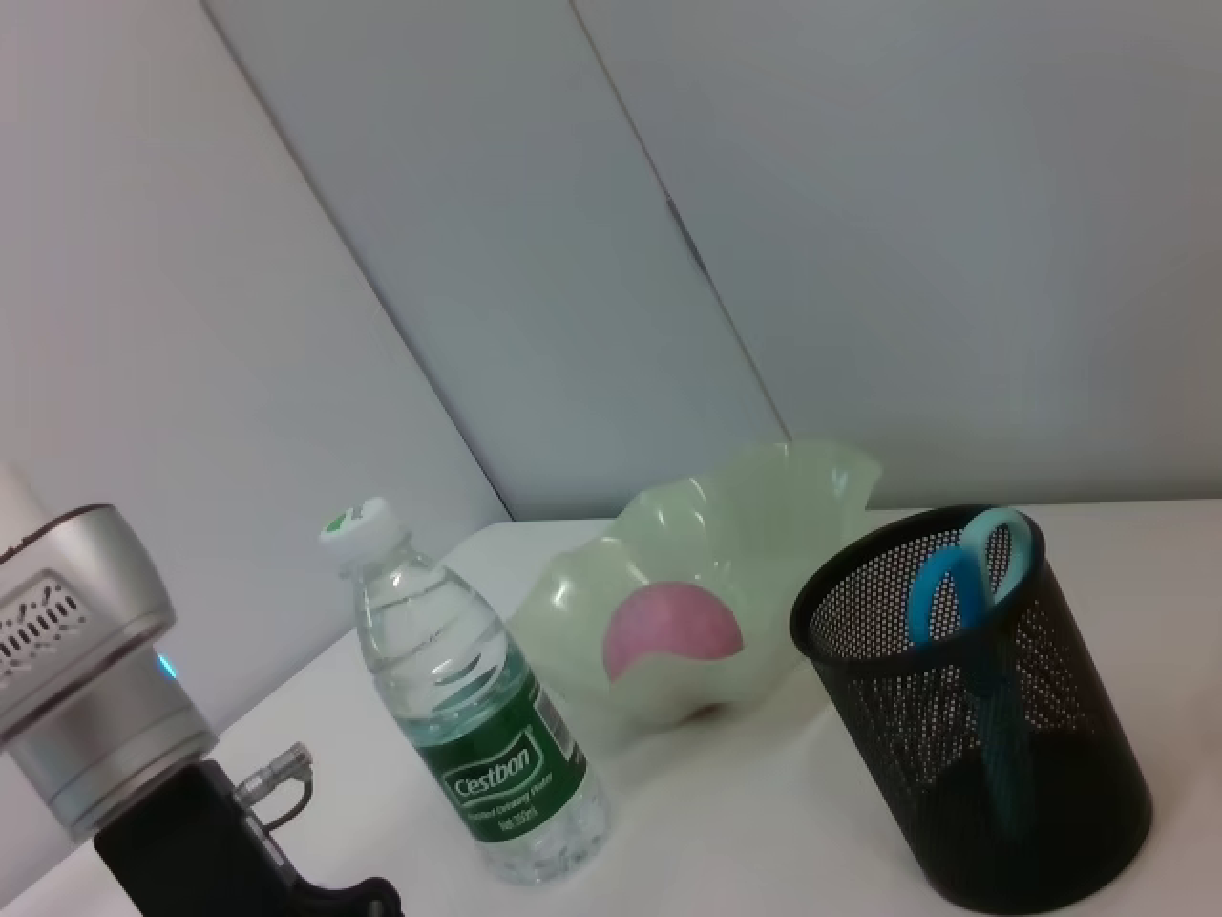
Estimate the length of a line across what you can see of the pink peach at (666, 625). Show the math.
True size: about 6.2 cm
Edge pixels: (604, 639), (731, 612)
Size in pixels = sqrt((731 - 604)^2 + (639 - 612)^2) = 130 px
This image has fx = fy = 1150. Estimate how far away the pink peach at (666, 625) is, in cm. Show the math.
Distance from the camera = focal length * true size / size in pixels = 1150 * 6.2 / 130 = 54.8 cm
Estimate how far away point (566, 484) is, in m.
0.928
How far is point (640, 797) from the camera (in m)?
0.523
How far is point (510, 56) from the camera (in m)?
0.670
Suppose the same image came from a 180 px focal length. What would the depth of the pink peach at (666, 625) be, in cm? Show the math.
Distance from the camera = focal length * true size / size in pixels = 180 * 6.2 / 130 = 8.6 cm
